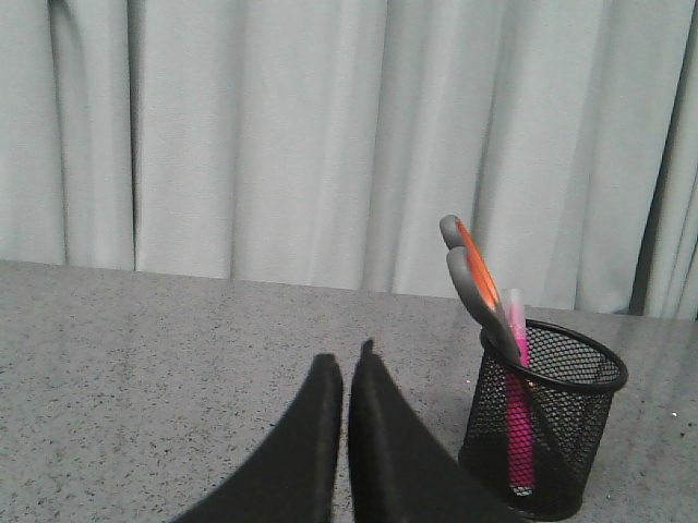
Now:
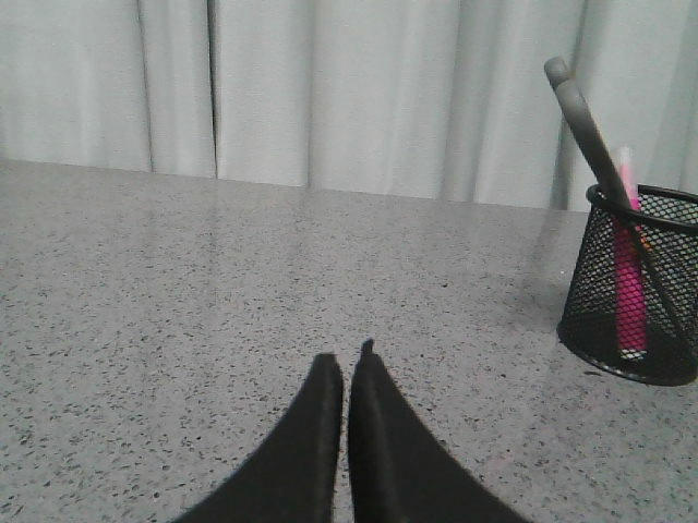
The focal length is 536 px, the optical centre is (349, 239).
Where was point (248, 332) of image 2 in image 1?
[151, 484]
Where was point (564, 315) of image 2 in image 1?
[464, 444]
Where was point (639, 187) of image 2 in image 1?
[528, 323]
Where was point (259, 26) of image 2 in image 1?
[182, 128]
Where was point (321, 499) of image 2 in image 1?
on the gripper
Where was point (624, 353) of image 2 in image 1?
[514, 492]
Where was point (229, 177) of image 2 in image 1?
[148, 268]
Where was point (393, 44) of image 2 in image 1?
[315, 146]
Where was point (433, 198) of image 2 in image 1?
[354, 289]
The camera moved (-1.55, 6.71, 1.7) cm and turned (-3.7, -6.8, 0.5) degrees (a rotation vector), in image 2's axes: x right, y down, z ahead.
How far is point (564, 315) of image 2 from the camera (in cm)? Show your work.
Match in image 1: (464, 444)
Lens distortion: small
Corrected for the turn = (464, 444) rotated by (3.7, 6.8, -0.5) degrees = (531, 410)
Shift in y = 410 − 315 = 95 px
Pixels from centre = 410 − 239 = 171 px
Depth = (focal length × move down − pixels from centre × move ahead) / shift = (536 × 6.71 − 171 × 1.7) / 95 = (3596.56 − 290.7) / 95 = 3305.86 / 95 = 34.8 cm
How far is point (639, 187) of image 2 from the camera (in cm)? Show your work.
Match in image 1: (528, 323)
Lens distortion: small
Corrected for the turn = (528, 323) rotated by (3.7, 6.8, -0.5) degrees = (601, 289)
Shift in y = 289 − 187 = 102 px
Pixels from centre = 289 − 239 = 50 px
Depth = (focal length × move down − pixels from centre × move ahead) / shift = (536 × 6.71 − 50 × 1.7) / 102 = (3596.56 − 85) / 102 = 3511.56 / 102 = 34.4 cm
